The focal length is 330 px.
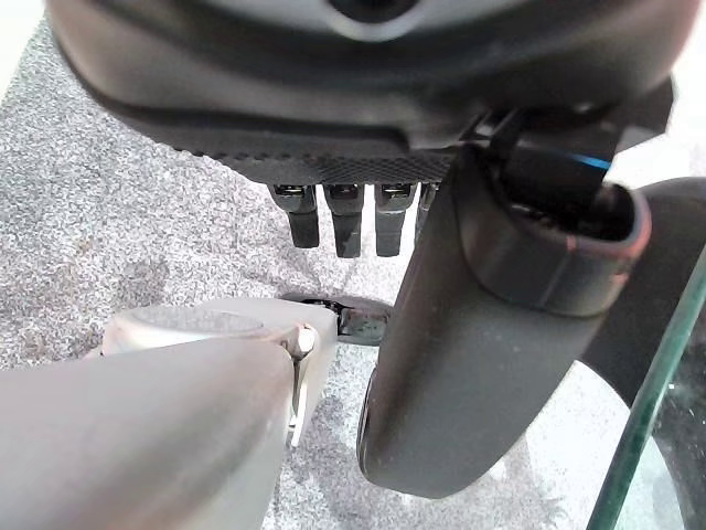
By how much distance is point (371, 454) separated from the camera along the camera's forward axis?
8.5cm

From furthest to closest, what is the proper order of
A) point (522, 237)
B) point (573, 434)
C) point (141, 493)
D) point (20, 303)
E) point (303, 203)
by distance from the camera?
point (573, 434)
point (20, 303)
point (303, 203)
point (141, 493)
point (522, 237)

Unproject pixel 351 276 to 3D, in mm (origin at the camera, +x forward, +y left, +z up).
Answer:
(487, 24, 6)

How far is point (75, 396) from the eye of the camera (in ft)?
0.269

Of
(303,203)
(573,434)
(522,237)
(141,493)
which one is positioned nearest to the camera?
(522,237)

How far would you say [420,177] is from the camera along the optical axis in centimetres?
9.9

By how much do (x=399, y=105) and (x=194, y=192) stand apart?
48.7 cm

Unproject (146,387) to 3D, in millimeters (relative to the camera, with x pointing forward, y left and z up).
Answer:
(96, 63, -30)

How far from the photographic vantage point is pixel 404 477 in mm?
85

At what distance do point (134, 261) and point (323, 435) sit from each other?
34.1 centimetres

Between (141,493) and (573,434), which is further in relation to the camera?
(573,434)

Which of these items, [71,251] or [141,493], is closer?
[141,493]

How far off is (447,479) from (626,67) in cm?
8.9

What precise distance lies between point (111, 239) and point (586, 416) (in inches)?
29.01

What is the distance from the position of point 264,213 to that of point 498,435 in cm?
45.9

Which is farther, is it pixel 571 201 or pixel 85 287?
pixel 85 287

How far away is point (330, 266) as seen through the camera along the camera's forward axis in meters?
0.483

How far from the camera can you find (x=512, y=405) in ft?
0.212

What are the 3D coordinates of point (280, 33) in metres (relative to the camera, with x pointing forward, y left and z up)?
(0.042, 0.011, 0.031)

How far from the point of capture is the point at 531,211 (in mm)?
58

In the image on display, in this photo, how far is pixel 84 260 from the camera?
426 millimetres

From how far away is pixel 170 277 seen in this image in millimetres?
444

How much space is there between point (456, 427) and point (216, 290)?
0.442 m
